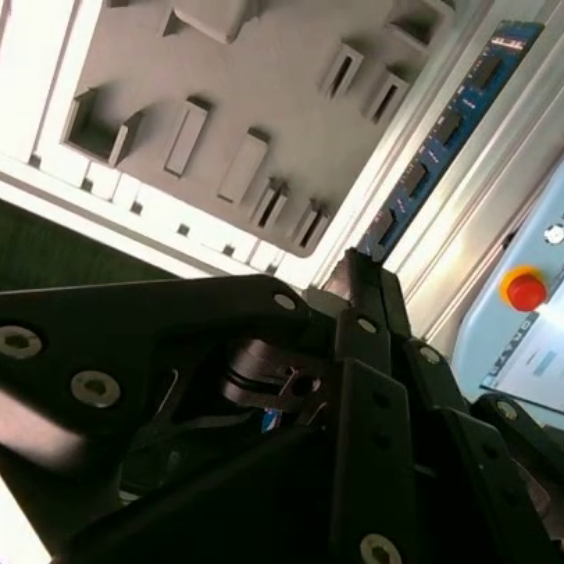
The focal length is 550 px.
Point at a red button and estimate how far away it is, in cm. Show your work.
Location: (527, 292)
Edges: (512, 305), (539, 279)
Span in pixels = sqrt((539 - 512)**2 + (305 - 279)**2) = 37 px
Physical span ~ 2.9 cm
Distance = focal length * physical span / span in pixels = 550 * 2.9 / 37 = 43.1 cm
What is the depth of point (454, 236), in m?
0.465
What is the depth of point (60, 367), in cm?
7.2
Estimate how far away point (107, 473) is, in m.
0.072
